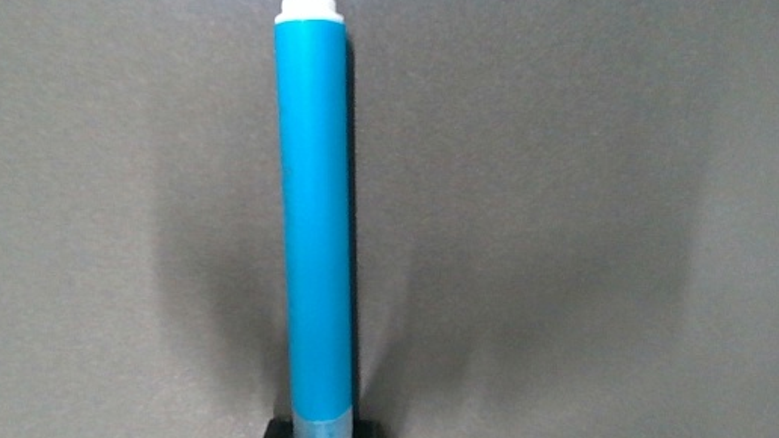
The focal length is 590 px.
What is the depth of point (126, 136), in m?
0.142
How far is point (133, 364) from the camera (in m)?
0.154
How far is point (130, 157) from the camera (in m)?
0.143
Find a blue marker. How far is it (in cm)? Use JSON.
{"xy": [310, 29], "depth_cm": 11.6}
